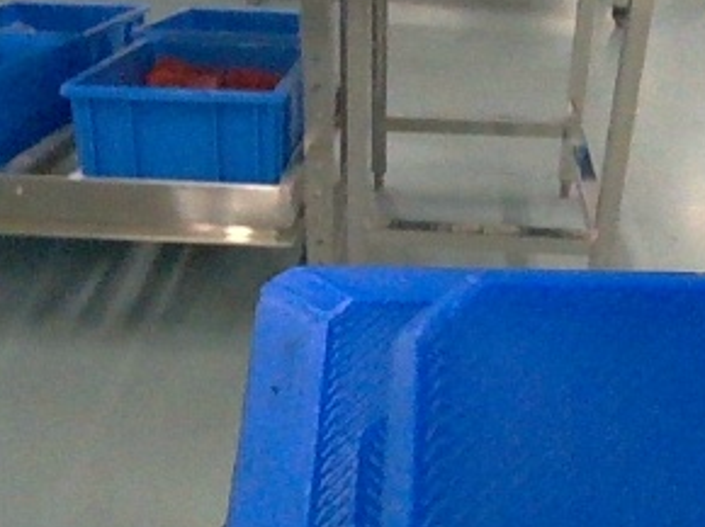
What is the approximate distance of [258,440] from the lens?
0.068 metres

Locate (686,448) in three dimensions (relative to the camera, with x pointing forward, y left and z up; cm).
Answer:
(6.3, -2.2, -1.2)

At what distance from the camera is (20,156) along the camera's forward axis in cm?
175.5

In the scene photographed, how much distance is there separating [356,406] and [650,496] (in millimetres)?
21

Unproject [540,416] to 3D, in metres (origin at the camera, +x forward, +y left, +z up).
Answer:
(0.065, -0.013, -0.010)

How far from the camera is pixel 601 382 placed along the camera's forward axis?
0.215 feet

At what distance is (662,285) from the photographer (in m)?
0.069

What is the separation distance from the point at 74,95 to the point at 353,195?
1.695 feet

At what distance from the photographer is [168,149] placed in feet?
5.394

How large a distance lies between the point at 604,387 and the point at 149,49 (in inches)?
80.51

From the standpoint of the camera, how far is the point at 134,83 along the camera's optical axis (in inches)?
75.80

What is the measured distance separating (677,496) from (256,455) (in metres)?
0.028

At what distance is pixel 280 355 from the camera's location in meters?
0.071

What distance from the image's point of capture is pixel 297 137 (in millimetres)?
1788

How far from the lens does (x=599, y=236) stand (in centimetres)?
184.2

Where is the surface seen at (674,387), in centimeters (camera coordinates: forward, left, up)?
(6.5, -2.2, -0.8)
